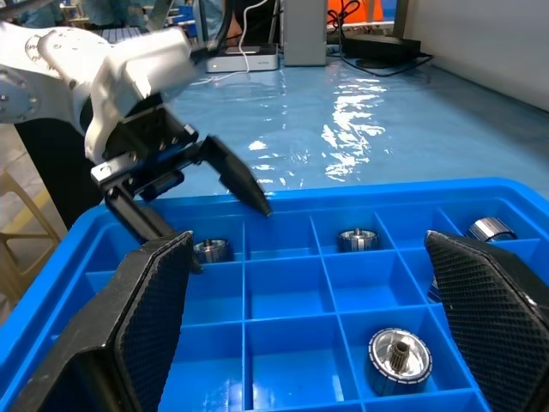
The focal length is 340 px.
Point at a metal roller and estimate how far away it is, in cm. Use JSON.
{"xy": [489, 229], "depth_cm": 24.7}
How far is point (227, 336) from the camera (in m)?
0.20
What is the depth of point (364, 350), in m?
0.20
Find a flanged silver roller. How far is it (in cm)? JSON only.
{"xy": [399, 360], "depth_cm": 17.7}
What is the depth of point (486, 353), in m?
0.07
